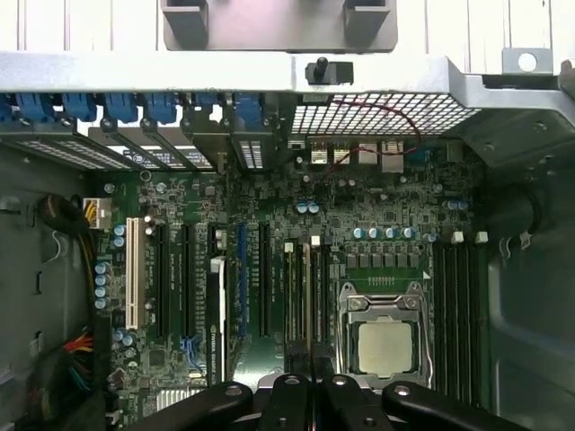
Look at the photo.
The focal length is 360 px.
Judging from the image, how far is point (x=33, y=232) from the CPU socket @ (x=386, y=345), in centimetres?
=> 26.4
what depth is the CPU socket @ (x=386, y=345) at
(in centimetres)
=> 28.4
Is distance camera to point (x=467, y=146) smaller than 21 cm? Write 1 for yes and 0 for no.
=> 0
